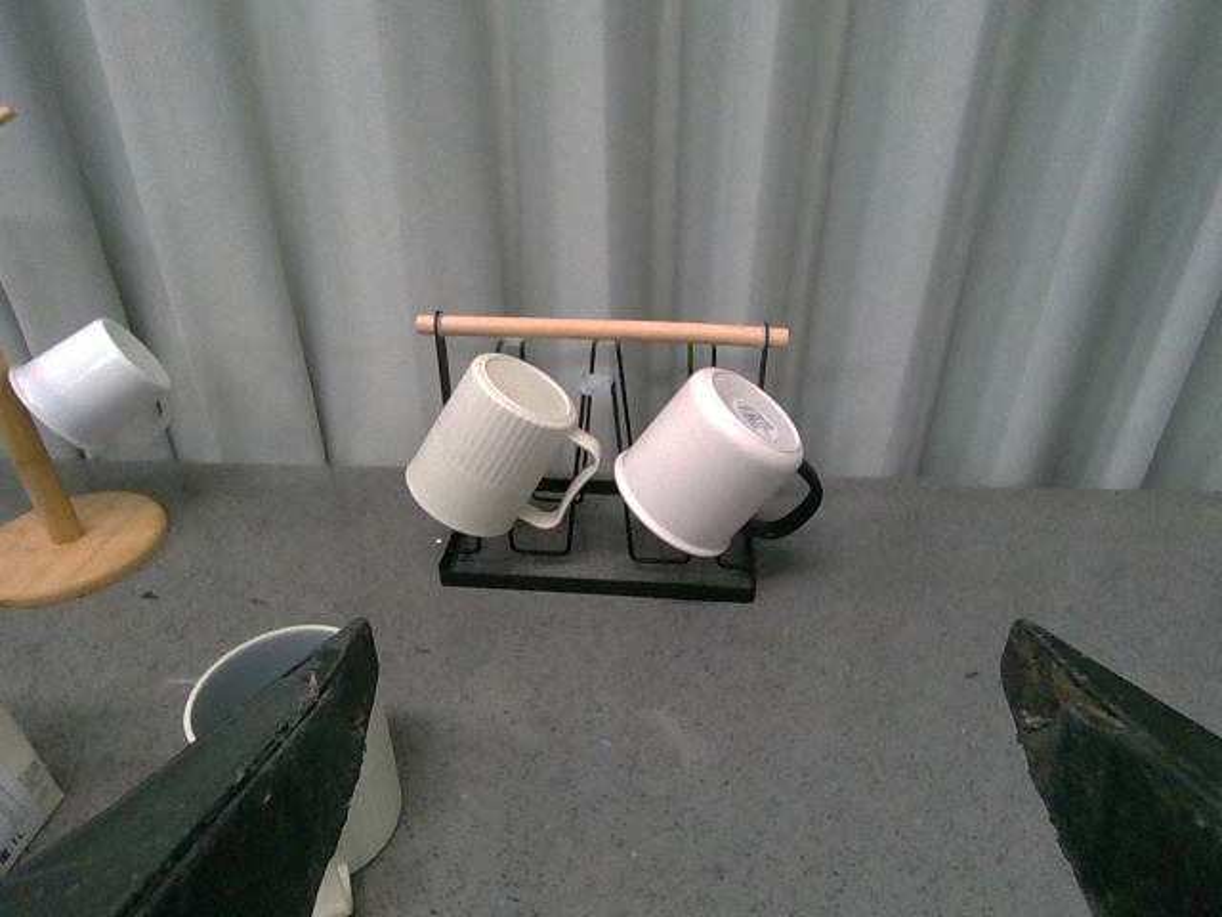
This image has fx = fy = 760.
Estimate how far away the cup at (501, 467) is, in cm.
50.2
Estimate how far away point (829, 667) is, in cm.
48.1
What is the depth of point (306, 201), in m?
0.59
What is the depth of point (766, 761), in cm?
42.1
